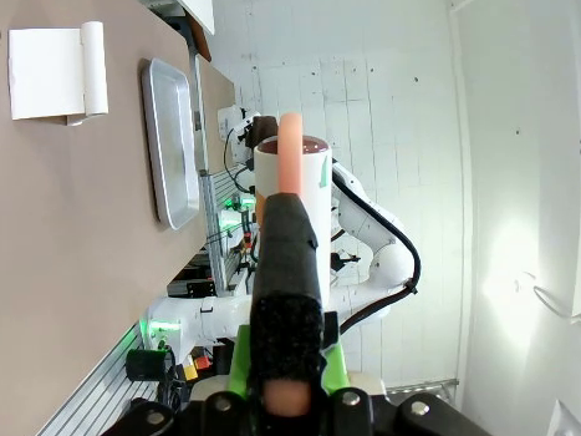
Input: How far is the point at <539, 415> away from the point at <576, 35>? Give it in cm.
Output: 244 cm
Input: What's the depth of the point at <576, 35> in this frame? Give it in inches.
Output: 77 in
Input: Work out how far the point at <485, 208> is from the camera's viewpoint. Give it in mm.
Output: 3589 mm
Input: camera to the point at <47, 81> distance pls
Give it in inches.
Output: 17 in
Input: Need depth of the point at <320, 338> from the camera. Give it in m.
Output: 0.11 m
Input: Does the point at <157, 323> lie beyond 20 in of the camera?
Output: yes
